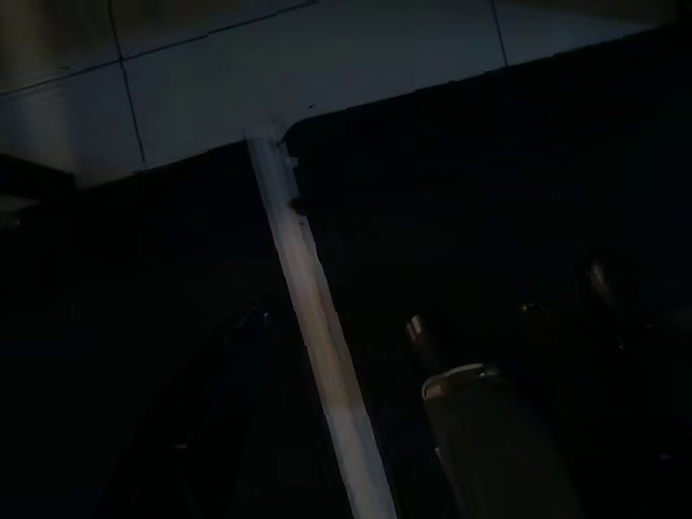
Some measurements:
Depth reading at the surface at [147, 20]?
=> 71.5cm.
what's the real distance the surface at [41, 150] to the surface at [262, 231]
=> 40.5cm.
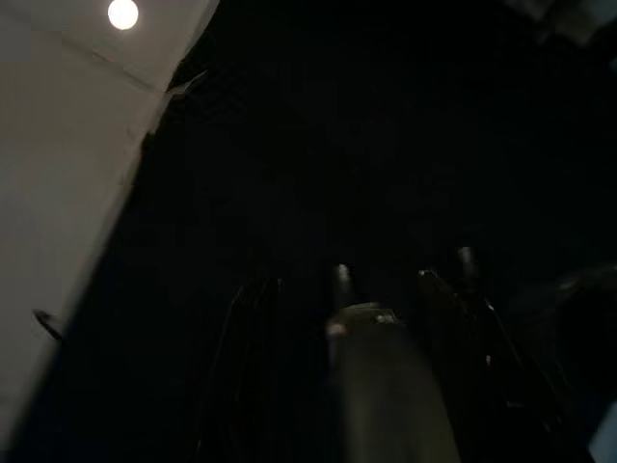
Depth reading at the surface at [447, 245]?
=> 66.1cm.
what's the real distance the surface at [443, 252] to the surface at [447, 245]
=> 1.3cm.
